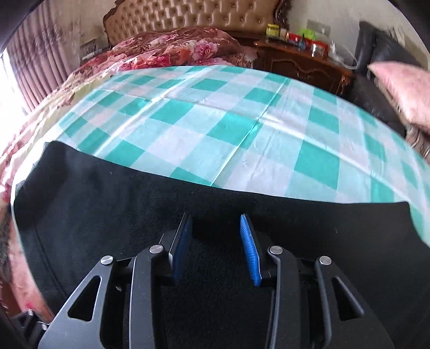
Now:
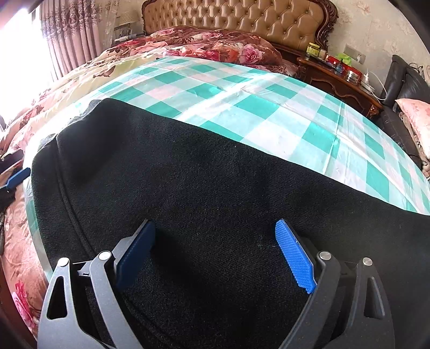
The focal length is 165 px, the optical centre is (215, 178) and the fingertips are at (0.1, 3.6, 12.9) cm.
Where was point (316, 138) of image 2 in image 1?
[227, 130]
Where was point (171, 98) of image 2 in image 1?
[105, 123]
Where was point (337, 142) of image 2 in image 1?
[257, 128]
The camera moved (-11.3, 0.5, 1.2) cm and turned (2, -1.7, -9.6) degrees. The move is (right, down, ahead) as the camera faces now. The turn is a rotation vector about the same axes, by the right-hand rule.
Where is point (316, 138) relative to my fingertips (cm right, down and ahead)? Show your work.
In image 1: (227, 130)
Lens distortion: too large to triangulate
Depth ≈ 19.9 cm
Right of the camera ≈ 14.4 cm
Down from the camera ≈ -5.7 cm
Offset = (right, down, depth) − fingertips = (14.4, -5.7, 19.9) − (0.1, 3.6, 12.9) = (14.3, -9.3, 7.0) cm
Between the fingers? no
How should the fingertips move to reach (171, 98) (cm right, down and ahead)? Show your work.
In image 1: (105, 123)
Lens distortion: too large to triangulate
Depth ≈ 25.4 cm
Right of the camera ≈ -7.7 cm
Down from the camera ≈ -13.7 cm
Offset = (right, down, depth) − fingertips = (-7.7, -13.7, 25.4) − (0.1, 3.6, 12.9) = (-7.8, -17.3, 12.5) cm
Between the fingers? no
